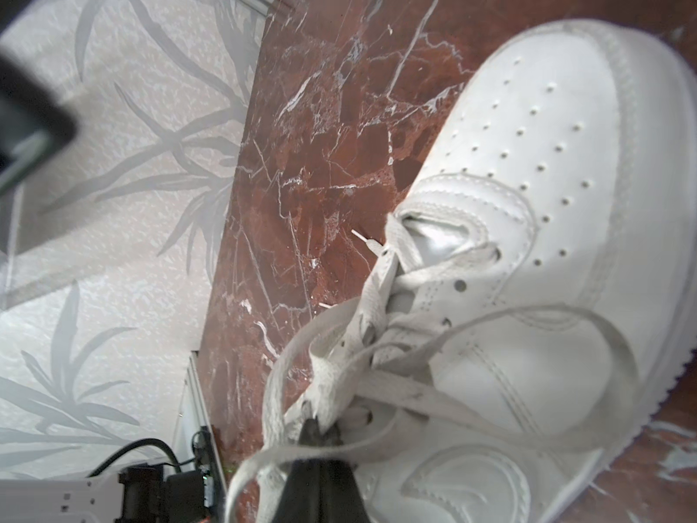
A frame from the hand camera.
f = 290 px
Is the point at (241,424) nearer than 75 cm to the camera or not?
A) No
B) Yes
B
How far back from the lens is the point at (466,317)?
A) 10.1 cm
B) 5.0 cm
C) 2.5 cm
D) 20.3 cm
A
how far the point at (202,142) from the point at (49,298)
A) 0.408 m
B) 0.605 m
A
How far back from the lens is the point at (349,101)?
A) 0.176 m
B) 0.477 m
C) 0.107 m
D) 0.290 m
D
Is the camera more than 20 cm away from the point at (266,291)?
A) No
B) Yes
B
